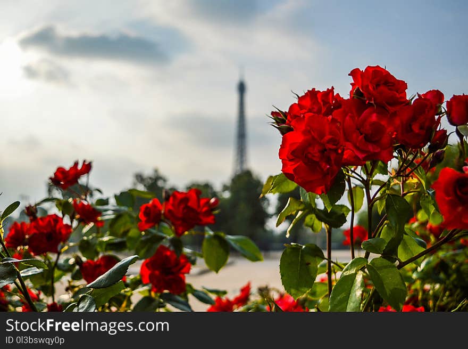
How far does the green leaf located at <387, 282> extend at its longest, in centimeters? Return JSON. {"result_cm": 6.5}
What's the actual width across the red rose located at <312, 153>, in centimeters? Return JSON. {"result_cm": 7.3}
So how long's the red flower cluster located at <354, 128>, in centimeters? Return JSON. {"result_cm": 19.8}
